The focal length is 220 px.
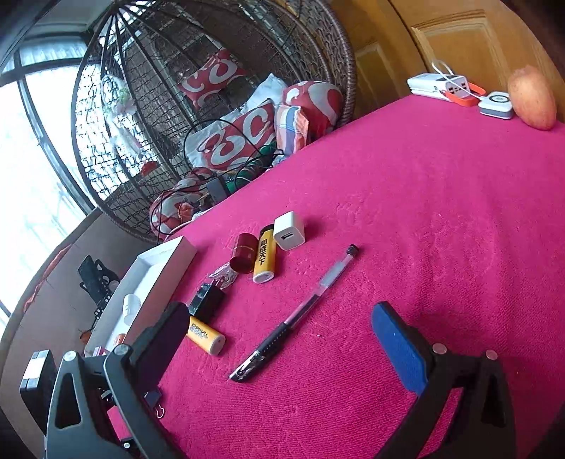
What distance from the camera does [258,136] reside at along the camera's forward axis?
80.4 cm

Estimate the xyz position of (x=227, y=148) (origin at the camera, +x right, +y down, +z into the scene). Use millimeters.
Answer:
(-220, -370, 830)

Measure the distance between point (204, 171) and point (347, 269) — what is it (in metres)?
0.825

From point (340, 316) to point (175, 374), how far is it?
19.0 centimetres

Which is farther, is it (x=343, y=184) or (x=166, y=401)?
(x=343, y=184)

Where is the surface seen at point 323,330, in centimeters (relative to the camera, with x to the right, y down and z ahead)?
(3.1, 6.5, 14.1)

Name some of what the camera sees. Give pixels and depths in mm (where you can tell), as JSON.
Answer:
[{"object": "white power bank", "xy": [438, 87], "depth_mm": 245}, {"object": "pen", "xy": [297, 318], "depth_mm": 156}, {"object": "apple", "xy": [531, 97]}]

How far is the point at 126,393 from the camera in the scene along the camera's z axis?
0.131 feet

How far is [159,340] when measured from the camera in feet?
0.244

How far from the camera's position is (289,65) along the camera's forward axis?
2.310 ft

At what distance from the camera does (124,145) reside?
0.593m

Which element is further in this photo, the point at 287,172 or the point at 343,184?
the point at 287,172

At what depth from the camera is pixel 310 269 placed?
0.629 ft

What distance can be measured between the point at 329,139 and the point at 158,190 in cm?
75.3

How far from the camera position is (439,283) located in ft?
0.363

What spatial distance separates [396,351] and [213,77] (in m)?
1.095

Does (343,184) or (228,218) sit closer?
(343,184)

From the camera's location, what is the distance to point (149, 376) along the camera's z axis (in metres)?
0.061
